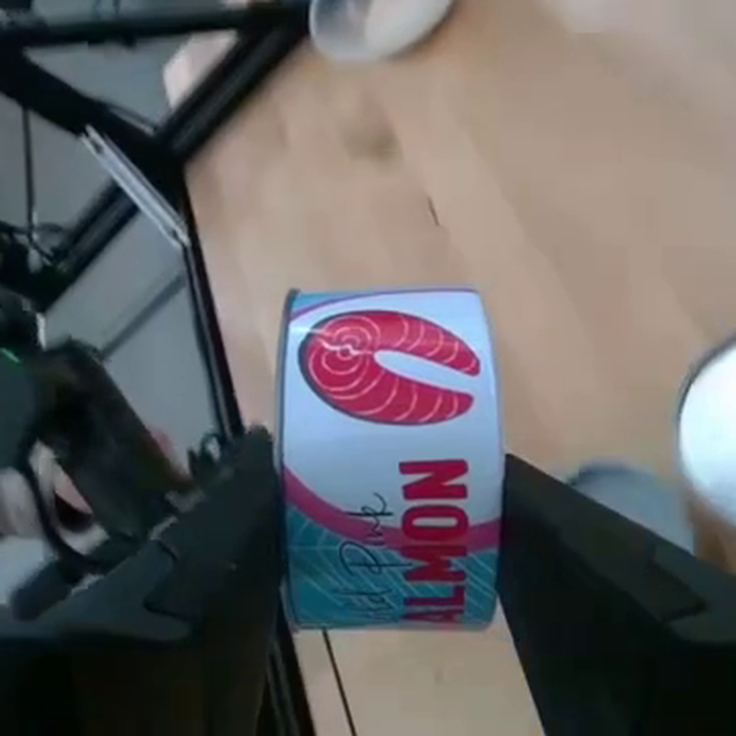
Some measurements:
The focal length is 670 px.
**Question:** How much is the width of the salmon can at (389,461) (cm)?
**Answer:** about 3.2 cm

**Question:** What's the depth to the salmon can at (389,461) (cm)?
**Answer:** about 9.3 cm

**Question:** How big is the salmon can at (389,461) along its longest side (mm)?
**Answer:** about 51 mm

